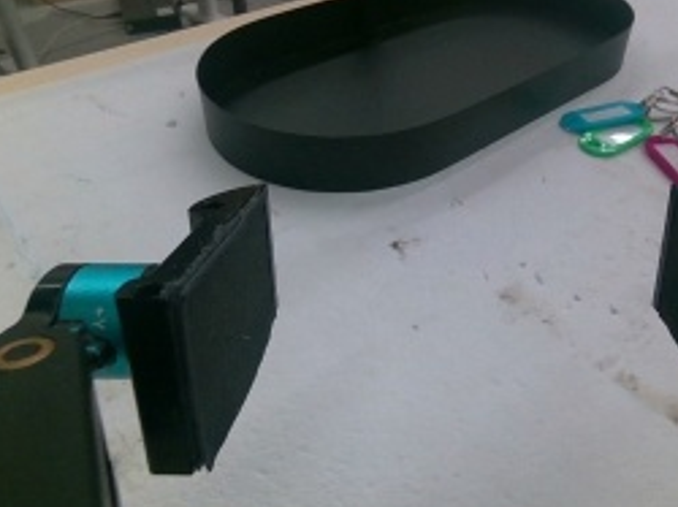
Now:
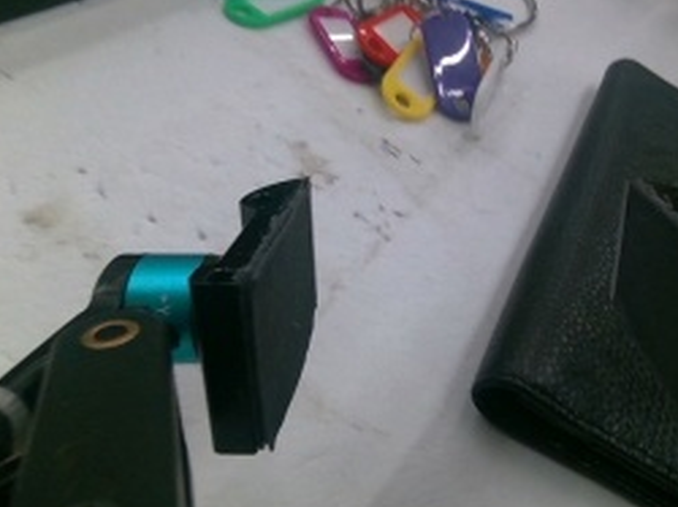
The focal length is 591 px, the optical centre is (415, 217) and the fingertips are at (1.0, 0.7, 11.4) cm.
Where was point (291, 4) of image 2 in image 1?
[628, 136]
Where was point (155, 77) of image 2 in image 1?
[548, 198]
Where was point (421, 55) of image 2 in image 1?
out of view
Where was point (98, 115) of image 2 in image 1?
[521, 226]
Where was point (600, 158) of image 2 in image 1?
out of view
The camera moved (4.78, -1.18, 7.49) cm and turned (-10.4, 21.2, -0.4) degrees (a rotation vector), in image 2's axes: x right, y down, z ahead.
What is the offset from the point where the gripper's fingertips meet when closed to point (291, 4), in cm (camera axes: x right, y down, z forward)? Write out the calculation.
Match in image 1: (628, 136)
Lens distortion: small
Corrected for the turn = (628, 136) rotated by (10.4, -21.2, 0.4) degrees = (405, 31)
Disparity in x = 405 - 291 = 114 px
Pixels from centre = 405 - 415 = -10 px
Depth = (focal length * move right - pixels from centre * move ahead) / disparity = (591 * 4.78 - (-10) * 7.49) / 114 = (2824.98 - (-74.9)) / 114 = 2899.88 / 114 = 25.4 cm
Right of the camera = (x - centre x) * depth / focal length = (291 - 415) * 25.4 / 591 = -5.3 cm
Down from the camera = (y - centre y) * depth / focal length = (4 - 217) * 25.4 / 591 = -9.2 cm
From the fingertips = (right, down, depth) - fingertips = (-5.3, -9.2, 25.4) - (1.0, 0.7, 11.4) = (-6.3, -9.9, 14.0) cm
Between the fingers? no
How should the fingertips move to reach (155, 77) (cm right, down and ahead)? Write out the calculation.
Match in image 1: (548, 198)
Lens distortion: small
Corrected for the turn = (548, 198) rotated by (10.4, -21.2, 0.4) degrees = (327, 89)
Disparity in x = 327 - 155 = 172 px
Pixels from centre = 327 - 415 = -88 px
Depth = (focal length * move right - pixels from centre * move ahead) / disparity = (591 * 4.78 - (-88) * 7.49) / 172 = (2824.98 - (-659.12)) / 172 = 3484.1 / 172 = 20.3 cm
Right of the camera = (x - centre x) * depth / focal length = (155 - 415) * 20.3 / 591 = -8.9 cm
Down from the camera = (y - centre y) * depth / focal length = (77 - 217) * 20.3 / 591 = -4.8 cm
From the fingertips = (right, down, depth) - fingertips = (-8.9, -4.8, 20.3) - (1.0, 0.7, 11.4) = (-9.9, -5.5, 8.9) cm
Between the fingers? no
